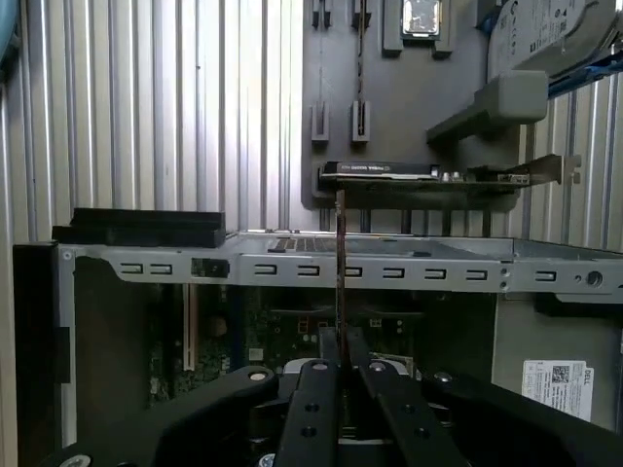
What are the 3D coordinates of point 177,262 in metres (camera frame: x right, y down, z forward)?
(-0.069, 0.012, 0.196)

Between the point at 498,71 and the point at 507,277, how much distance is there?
21.5 centimetres

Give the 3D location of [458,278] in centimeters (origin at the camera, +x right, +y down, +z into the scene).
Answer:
(7.7, 2.1, 20.0)

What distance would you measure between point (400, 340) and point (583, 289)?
0.601 ft

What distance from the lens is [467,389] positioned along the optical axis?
0.11 metres

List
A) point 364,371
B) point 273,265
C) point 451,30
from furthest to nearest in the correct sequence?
point 451,30 → point 273,265 → point 364,371

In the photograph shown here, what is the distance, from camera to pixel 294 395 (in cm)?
10.1

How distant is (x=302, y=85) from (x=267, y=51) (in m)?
0.05

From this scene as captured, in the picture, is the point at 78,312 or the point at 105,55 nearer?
the point at 78,312

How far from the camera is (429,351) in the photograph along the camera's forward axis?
1.087 feet

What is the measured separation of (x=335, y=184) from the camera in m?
0.31

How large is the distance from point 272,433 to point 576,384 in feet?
0.67

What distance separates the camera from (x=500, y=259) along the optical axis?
209mm

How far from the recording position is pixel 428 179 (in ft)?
0.94

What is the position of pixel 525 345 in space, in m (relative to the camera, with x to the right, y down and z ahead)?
(0.123, 0.062, 0.220)

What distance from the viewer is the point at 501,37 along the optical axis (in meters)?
0.32

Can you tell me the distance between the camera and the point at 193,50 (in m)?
0.35

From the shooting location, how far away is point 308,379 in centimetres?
11.1

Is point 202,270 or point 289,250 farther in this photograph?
point 289,250

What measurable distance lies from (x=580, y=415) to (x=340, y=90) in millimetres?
301

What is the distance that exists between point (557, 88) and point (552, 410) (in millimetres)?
253

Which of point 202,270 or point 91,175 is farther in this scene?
point 91,175

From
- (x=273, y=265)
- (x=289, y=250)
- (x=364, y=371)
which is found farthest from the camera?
(x=289, y=250)
